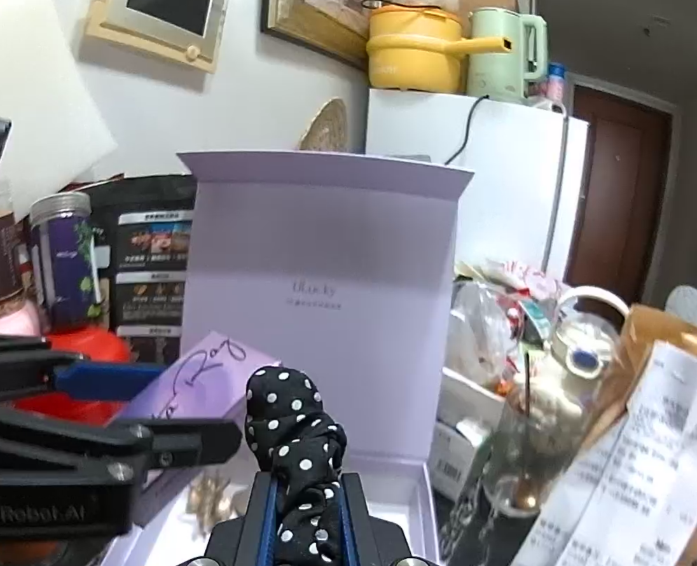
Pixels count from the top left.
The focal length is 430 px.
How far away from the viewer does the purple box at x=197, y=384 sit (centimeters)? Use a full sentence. The purple box at x=197, y=384 has a depth from the camera of 17.5 cm.
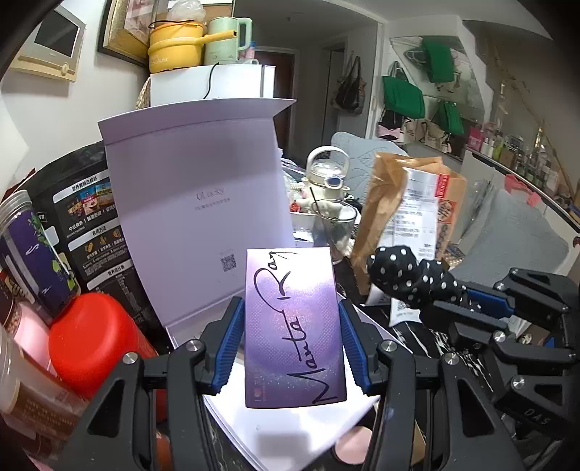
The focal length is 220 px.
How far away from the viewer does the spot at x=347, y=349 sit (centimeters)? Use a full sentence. The spot at x=347, y=349 has a depth from the camera of 9.5 cm.
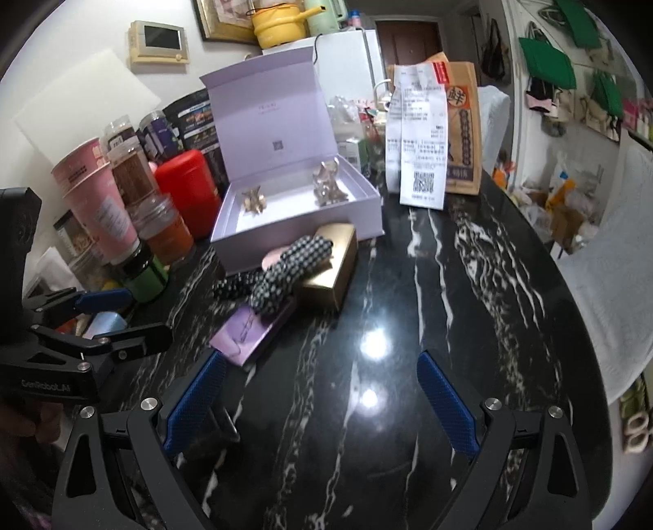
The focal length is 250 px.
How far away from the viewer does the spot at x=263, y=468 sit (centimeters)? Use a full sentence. The spot at x=263, y=468 has a depth from the camera of 15.1 cm.
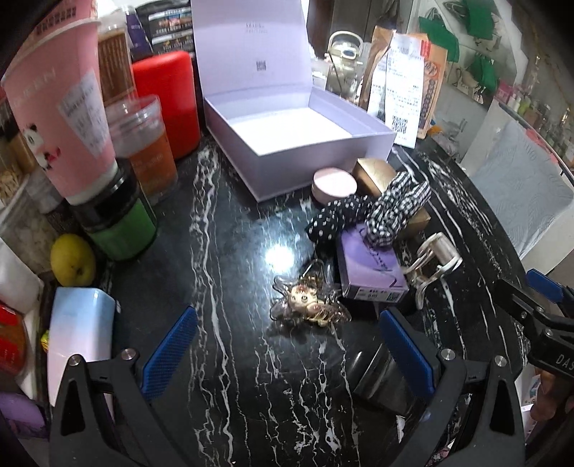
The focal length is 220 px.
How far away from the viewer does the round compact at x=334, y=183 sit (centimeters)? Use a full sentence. The round compact at x=334, y=183 has a depth from the camera of 23.2 cm.
